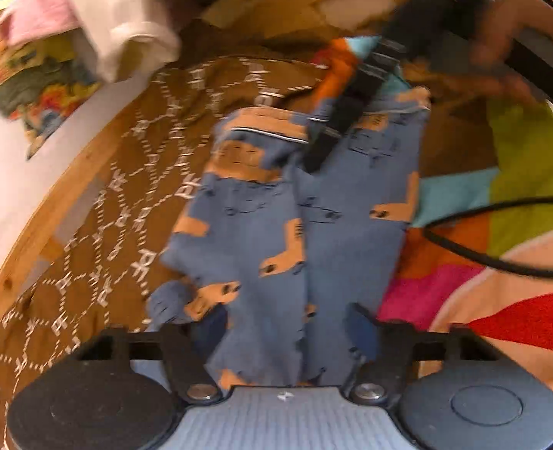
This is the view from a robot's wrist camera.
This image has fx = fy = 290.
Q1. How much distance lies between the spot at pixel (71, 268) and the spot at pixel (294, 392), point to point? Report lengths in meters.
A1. Around 0.460 m.

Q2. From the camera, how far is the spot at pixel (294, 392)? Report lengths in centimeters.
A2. Around 5.6 cm.

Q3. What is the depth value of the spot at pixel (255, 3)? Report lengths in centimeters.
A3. Around 44.0 cm.

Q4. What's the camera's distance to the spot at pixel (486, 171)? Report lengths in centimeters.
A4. Around 14.4 cm.

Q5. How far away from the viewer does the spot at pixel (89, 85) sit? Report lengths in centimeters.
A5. Around 49.2 cm.

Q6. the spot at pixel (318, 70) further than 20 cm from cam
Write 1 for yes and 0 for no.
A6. 1

